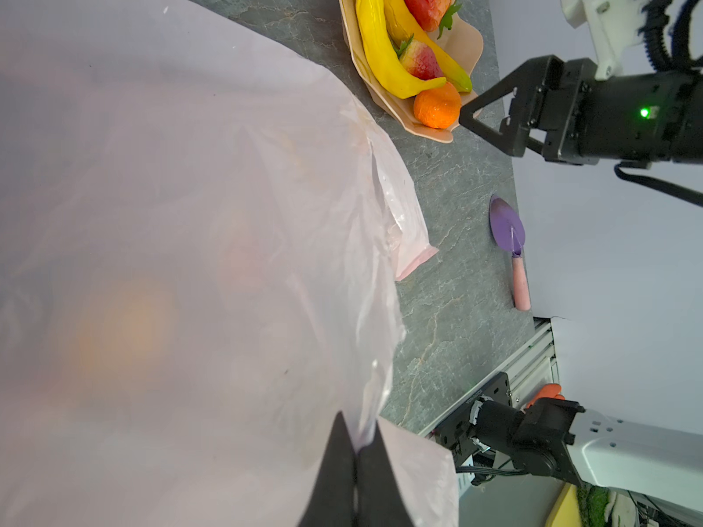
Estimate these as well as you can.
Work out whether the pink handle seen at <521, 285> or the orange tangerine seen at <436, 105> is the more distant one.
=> pink handle
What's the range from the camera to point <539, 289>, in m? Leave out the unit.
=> 0.667
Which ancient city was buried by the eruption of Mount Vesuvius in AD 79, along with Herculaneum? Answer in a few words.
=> Pompeii
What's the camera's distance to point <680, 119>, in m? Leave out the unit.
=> 0.183
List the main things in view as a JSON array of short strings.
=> ["translucent plastic bag", "bowl", "bananas", "strawberries", "orange fruit", "purple tool with pink handle", "black gripper", "robot arms", "grey countertop"]
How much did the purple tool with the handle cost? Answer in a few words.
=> Can't tell from the photo
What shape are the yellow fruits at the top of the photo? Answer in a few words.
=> Long and curved
